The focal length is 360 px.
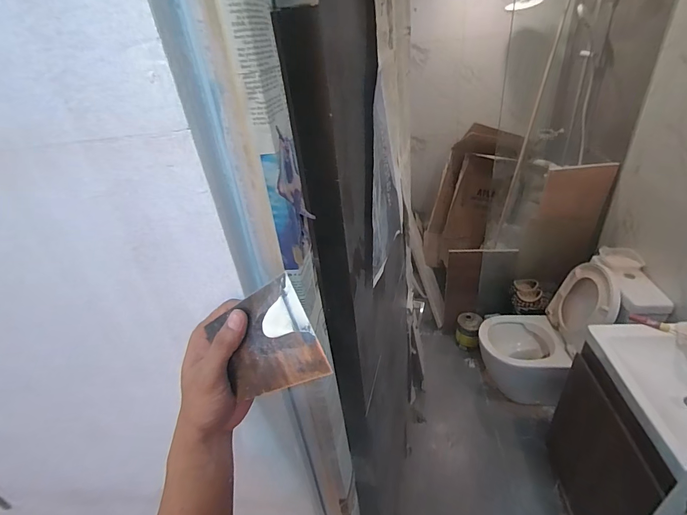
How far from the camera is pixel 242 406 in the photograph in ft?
1.197

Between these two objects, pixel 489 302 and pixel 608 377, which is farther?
pixel 489 302

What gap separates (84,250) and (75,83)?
0.160m

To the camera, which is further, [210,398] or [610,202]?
[610,202]

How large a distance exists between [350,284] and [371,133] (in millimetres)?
229

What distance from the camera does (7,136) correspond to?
28.1 centimetres

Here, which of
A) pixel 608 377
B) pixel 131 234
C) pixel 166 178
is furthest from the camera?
pixel 608 377

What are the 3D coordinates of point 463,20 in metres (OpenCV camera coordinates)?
(0.723, -1.423, 2.145)

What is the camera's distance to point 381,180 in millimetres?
588

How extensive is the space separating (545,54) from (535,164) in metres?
0.631

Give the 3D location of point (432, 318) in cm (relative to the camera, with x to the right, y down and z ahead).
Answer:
(59.9, 40.6, 239.8)

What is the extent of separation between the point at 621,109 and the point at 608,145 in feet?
0.584

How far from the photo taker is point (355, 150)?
505 millimetres

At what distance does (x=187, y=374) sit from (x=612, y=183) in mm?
2088

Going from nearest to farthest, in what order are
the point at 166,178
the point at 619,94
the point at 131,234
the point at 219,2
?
the point at 219,2
the point at 166,178
the point at 131,234
the point at 619,94

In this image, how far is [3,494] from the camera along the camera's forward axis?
0.688 meters

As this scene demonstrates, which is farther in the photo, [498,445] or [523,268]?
[523,268]

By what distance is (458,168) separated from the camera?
230.2cm

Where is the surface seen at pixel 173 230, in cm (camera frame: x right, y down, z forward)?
(-15.4, -2.4, 32.4)

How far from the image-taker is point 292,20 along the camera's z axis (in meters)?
0.359

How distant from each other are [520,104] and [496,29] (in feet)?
1.479

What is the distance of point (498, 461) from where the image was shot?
5.594 feet

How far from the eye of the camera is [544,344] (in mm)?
1892
